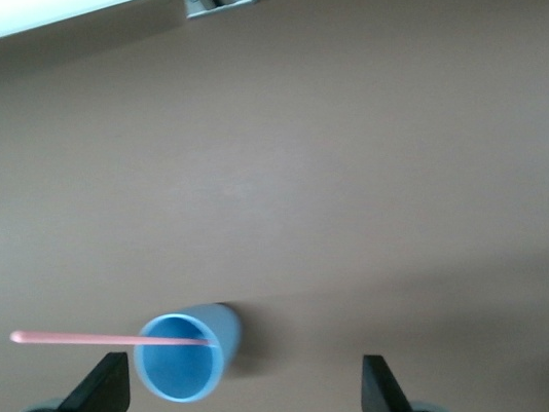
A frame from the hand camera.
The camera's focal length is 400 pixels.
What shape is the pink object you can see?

It is a long, thin, straight stick.

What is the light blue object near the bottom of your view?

A cup.

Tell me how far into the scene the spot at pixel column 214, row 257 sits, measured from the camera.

around 17.8 inches

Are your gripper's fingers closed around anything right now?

No, they're empty.

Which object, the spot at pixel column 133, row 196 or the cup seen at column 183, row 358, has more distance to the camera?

the spot at pixel column 133, row 196

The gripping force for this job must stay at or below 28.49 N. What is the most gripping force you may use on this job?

28.49 N

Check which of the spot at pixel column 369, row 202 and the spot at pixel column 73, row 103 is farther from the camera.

the spot at pixel column 73, row 103

